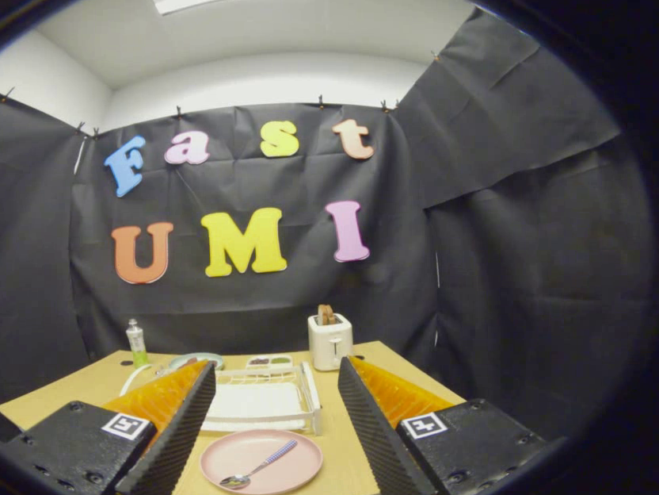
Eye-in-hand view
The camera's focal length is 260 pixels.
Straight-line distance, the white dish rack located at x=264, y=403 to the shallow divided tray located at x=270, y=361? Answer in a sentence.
The direct distance between the white dish rack located at x=264, y=403 and the shallow divided tray located at x=270, y=361 works out to 30.6 centimeters.
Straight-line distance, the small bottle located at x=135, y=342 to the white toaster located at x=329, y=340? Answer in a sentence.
The direct distance between the small bottle located at x=135, y=342 and the white toaster located at x=329, y=340 works out to 65.8 centimeters.
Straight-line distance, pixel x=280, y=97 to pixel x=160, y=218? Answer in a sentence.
The direct distance between pixel x=280, y=97 and pixel x=160, y=218 works out to 109.4 centimeters.
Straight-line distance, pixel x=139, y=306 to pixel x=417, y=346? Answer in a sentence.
The direct distance between pixel x=139, y=306 and pixel x=417, y=346 works out to 135.7 centimeters.
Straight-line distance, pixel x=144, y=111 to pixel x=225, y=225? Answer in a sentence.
The direct distance between pixel x=144, y=111 and pixel x=225, y=225 works out to 130.4 centimeters.
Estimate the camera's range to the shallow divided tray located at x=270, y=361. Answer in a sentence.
From the viewpoint of this photo, the shallow divided tray located at x=270, y=361 is 78.3 centimeters away.
